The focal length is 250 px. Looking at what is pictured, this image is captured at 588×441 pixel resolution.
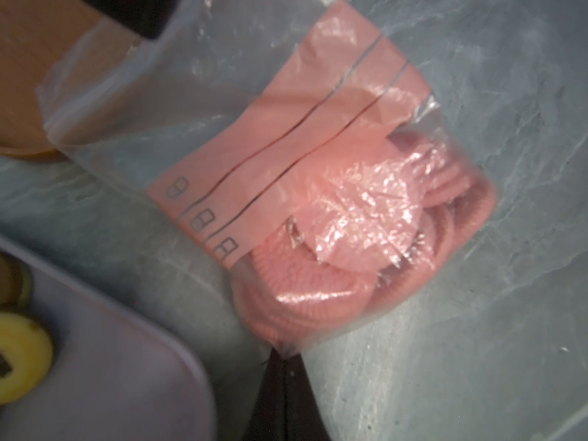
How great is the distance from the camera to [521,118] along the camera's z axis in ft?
0.477

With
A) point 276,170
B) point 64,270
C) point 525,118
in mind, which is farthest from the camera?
point 525,118

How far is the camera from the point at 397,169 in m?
0.079

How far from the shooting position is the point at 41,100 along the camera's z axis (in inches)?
4.42

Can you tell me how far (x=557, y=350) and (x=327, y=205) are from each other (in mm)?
133

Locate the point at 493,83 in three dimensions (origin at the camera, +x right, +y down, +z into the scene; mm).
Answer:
(118, -76, 149)

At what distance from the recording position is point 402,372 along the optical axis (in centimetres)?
10.8

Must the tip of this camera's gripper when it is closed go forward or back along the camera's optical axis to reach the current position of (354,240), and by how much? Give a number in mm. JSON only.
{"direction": "back", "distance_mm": 20}

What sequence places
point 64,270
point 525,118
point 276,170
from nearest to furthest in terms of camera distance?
point 276,170, point 64,270, point 525,118

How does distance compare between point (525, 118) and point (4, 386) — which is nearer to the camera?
point (4, 386)

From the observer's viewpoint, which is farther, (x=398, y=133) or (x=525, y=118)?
(x=525, y=118)

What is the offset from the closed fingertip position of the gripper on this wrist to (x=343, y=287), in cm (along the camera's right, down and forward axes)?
(1.8, -3.0, -2.0)

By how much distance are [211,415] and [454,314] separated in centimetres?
11.2

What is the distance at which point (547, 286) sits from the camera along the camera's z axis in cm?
12.4

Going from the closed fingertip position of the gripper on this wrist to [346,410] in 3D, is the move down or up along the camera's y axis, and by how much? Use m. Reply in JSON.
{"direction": "down", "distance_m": 0.024}

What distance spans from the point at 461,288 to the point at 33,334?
0.564 feet

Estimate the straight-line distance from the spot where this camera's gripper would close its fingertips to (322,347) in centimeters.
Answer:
1.8

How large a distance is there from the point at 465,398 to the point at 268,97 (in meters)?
0.139

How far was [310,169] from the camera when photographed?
7.6 centimetres

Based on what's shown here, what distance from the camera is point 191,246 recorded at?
0.109 metres

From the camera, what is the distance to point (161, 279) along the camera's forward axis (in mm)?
105

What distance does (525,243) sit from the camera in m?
0.128

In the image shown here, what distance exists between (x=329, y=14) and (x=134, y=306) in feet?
0.405

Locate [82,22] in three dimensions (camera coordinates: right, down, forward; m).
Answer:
(-0.111, -0.097, 0.124)

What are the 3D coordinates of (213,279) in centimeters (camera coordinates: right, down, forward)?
(-3.5, 2.4, 10.7)

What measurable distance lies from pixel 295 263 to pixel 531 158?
152 millimetres

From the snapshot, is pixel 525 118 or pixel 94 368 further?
pixel 525 118
